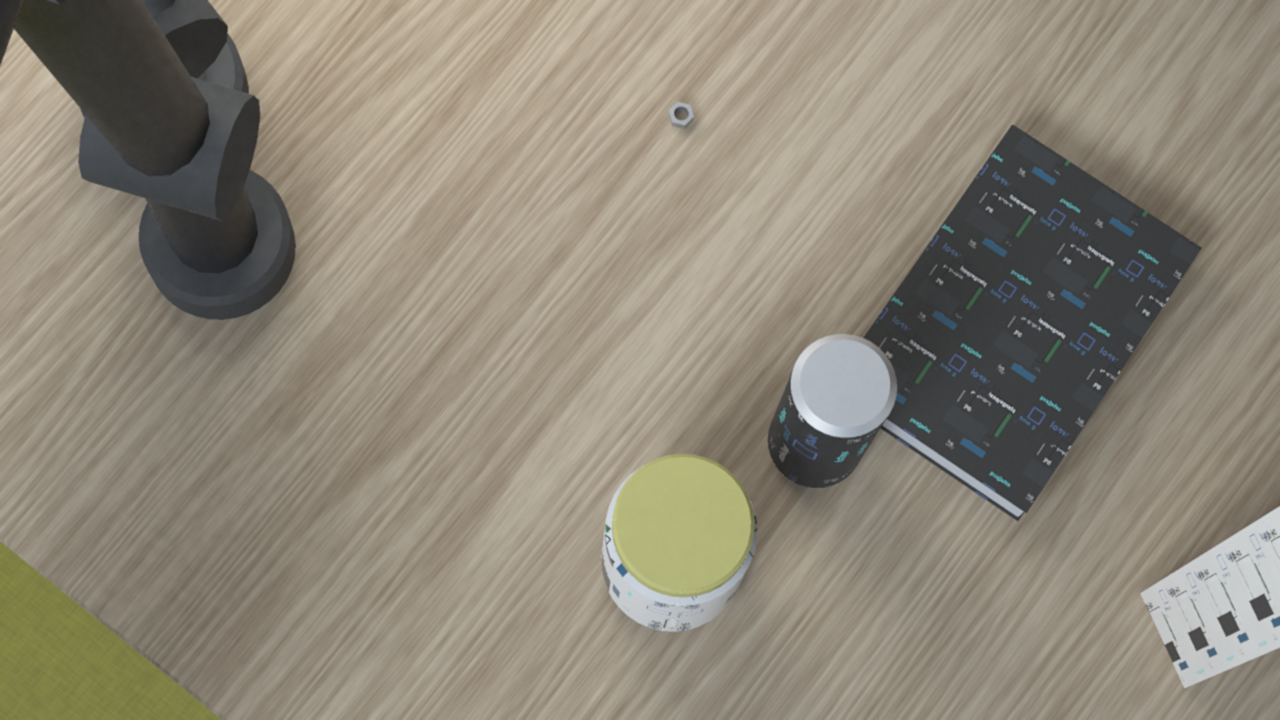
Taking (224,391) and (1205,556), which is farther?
(224,391)

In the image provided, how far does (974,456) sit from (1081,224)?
0.149 metres

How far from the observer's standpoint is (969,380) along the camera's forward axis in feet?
4.072

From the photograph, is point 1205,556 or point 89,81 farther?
point 1205,556

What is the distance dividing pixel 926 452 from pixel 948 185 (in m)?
0.159

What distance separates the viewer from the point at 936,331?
4.093 feet

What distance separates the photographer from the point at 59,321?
1.255m

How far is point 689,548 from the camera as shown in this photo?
3.664ft

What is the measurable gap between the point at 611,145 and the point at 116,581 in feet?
1.203

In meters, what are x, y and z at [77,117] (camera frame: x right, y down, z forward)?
(-0.319, -0.138, 1.286)

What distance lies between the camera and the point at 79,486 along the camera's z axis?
1.231 m

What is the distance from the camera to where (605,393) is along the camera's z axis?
125.6 cm

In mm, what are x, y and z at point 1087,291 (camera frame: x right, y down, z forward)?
(248, -38, 1257)

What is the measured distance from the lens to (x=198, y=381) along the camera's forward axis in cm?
124.9

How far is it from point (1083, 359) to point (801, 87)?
22.6cm

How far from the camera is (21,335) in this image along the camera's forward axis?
125.2 cm

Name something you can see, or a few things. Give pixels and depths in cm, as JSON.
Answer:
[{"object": "can", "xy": [831, 410], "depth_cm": 112.0}, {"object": "book", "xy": [1022, 319], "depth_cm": 125.1}]

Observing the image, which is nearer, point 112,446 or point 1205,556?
point 1205,556
